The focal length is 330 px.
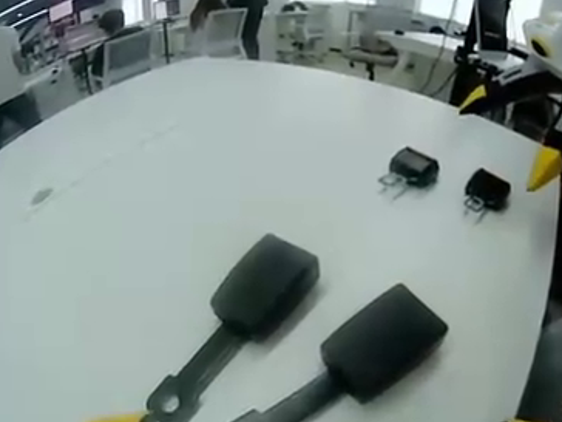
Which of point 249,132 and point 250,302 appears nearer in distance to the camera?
point 250,302

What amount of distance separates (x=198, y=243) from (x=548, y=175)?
33.0cm

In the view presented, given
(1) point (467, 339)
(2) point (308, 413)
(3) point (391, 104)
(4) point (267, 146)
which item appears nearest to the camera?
(2) point (308, 413)

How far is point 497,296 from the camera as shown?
22.3 cm

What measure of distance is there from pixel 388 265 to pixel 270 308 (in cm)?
10.9

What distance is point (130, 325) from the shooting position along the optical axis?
0.21m

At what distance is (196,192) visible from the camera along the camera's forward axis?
342 mm

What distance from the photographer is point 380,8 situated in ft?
11.82

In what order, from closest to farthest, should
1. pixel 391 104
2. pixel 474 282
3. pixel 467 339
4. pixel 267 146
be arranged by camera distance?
pixel 467 339
pixel 474 282
pixel 267 146
pixel 391 104

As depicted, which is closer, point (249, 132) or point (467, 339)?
point (467, 339)

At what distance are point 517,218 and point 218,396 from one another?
1.171ft

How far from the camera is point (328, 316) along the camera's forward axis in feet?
0.72

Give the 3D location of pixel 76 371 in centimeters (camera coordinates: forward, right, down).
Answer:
(18.1, -15.3, 10.6)

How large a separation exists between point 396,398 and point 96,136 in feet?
1.89

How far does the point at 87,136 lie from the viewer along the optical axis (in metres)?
0.51

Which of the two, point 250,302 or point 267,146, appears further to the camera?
point 267,146

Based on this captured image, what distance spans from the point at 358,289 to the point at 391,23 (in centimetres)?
444.2

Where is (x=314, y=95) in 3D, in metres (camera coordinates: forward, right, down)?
(0.590, 0.057, -0.221)

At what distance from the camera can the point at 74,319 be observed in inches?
8.48

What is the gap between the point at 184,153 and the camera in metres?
0.41

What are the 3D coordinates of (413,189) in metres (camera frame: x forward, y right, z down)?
(0.340, 0.145, -0.027)

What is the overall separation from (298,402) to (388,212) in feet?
0.67

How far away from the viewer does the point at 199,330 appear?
214 millimetres
